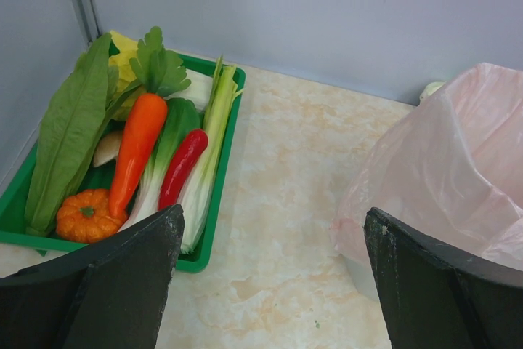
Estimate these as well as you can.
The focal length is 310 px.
- Project the fingertip-to-carrot @ column 149, row 109 vector onto the approach axis: how long is it? In millimeters, please. Format: JSON
- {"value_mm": 253}
- How far is the small orange pumpkin displaced sideways from the gripper fingers? In millimeters, please. Format: JSON Use signs: + is right.
- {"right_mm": -214}
- State the distance between the gripper fingertips and the green tray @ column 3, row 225. In millimeters, please. Format: JSON
- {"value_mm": 359}
